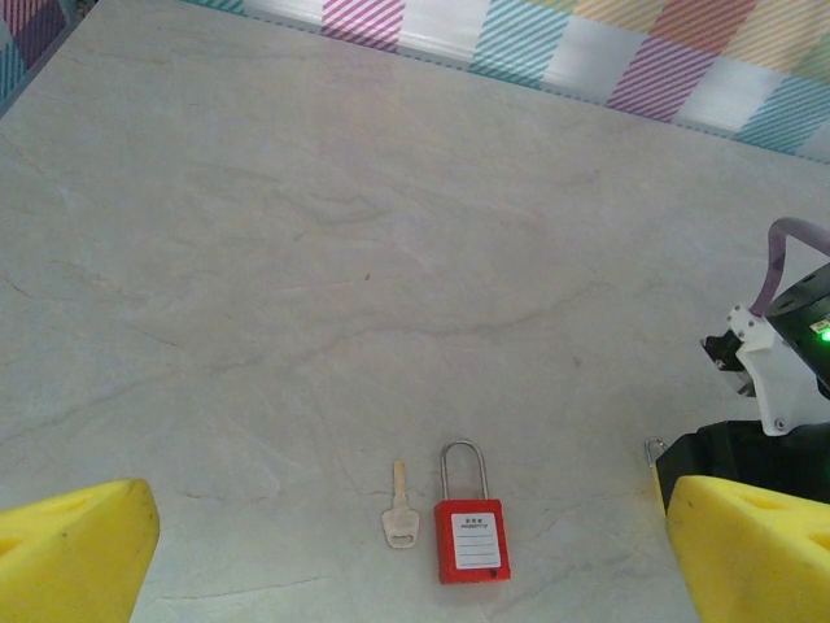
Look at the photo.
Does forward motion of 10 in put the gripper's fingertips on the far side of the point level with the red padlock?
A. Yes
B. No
A. Yes
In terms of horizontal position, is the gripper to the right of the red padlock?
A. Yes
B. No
B. No
